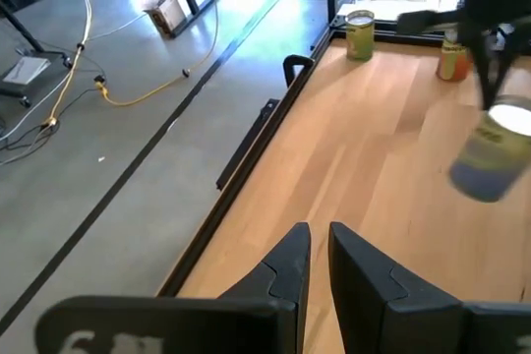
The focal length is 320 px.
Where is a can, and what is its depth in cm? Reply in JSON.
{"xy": [521, 124], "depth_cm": 30.3}
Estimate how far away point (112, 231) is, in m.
1.662
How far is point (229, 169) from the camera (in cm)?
114.5
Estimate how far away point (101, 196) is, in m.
1.825
